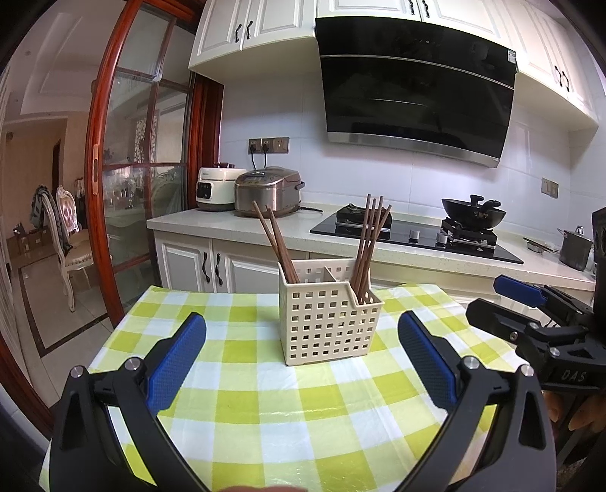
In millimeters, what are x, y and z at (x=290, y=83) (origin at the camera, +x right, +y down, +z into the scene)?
(-67, -951, 1097)

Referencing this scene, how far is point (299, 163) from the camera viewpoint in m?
1.226

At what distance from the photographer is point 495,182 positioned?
90.8 centimetres

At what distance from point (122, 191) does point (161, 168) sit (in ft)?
1.022

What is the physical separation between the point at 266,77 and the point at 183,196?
907 mm

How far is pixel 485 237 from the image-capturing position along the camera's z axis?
0.703 metres

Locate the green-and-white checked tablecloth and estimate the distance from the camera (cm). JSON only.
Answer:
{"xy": [264, 408], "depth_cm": 24.8}

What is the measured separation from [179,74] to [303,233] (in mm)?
1273

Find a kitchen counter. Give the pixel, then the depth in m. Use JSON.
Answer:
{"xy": [227, 226], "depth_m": 0.815}

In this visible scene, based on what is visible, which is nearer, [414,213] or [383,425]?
[383,425]

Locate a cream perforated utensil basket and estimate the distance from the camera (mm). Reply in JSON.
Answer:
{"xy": [327, 320], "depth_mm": 310}

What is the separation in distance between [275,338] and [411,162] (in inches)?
42.09

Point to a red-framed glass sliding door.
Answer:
[113,189]

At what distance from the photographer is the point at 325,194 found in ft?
4.040

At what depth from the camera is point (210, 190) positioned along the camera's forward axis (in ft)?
3.456

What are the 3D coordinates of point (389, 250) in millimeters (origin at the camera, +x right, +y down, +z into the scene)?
(242, 4, 620)

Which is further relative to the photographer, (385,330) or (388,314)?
(388,314)

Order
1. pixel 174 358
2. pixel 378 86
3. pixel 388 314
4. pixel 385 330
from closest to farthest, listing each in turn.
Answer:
1. pixel 174 358
2. pixel 385 330
3. pixel 388 314
4. pixel 378 86

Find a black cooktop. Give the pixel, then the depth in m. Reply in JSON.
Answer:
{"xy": [412, 236], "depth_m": 0.700}

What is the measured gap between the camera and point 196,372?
0.291 meters

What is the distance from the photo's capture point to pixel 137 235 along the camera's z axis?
40.35 inches

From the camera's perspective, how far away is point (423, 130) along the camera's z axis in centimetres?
86.0

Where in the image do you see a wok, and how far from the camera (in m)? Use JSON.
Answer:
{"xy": [473, 213], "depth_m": 0.682}
